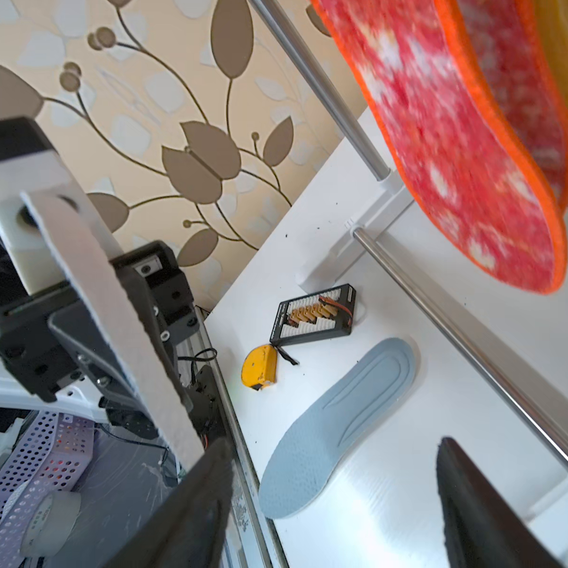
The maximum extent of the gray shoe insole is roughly 25 cm.
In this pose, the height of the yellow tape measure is 2 cm.
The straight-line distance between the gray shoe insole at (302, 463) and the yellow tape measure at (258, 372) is 14 cm.
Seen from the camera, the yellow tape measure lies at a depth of 47 cm.
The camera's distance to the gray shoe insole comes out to 37 cm.
